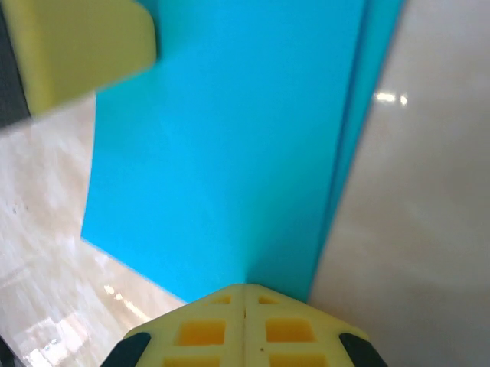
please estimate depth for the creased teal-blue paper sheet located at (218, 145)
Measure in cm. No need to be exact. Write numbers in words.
Eight centimetres
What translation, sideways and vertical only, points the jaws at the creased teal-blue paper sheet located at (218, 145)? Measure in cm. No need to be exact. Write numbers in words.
Left one centimetre; up five centimetres
